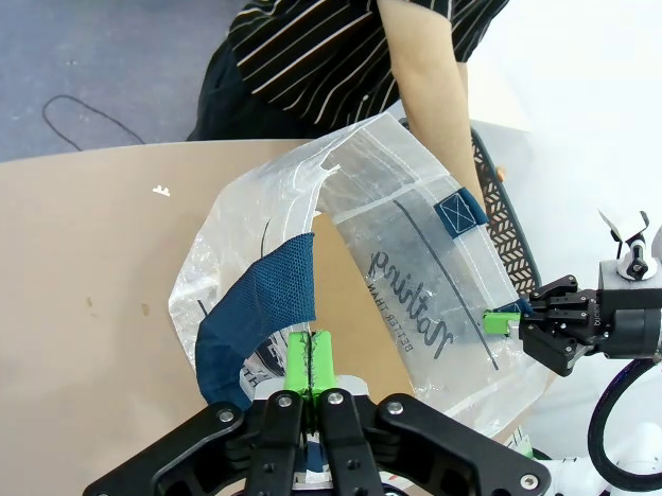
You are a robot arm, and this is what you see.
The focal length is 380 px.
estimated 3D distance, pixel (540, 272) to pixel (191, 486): 57 inches
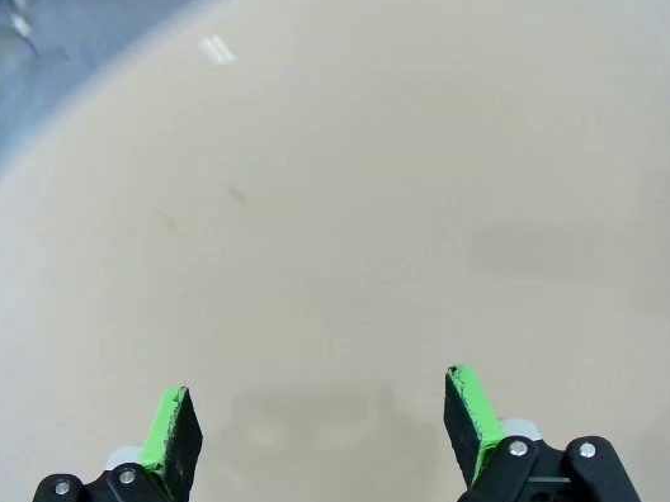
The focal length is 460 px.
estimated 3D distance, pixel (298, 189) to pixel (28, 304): 10 inches
